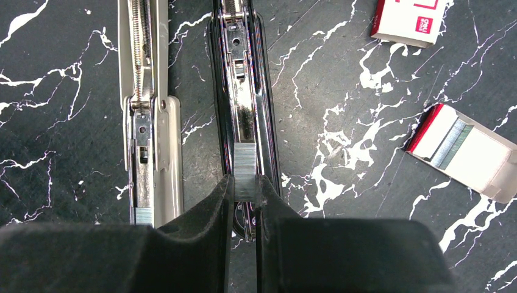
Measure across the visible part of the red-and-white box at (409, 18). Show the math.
Actual size ~ 4.1 cm
Edge pixels: (375, 11), (440, 25)
Size in the image = sqrt((440 - 375)**2 + (25 - 11)**2) = 66 px
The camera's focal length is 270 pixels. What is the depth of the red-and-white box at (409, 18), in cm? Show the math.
Depth = focal length * actual size / size in the image = 270 * 4.1 / 66 = 16.8 cm
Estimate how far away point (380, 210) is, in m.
0.195
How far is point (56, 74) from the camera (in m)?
0.182
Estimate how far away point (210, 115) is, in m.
0.186
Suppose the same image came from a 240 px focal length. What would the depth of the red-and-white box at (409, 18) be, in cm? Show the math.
Depth = focal length * actual size / size in the image = 240 * 4.1 / 66 = 14.9 cm
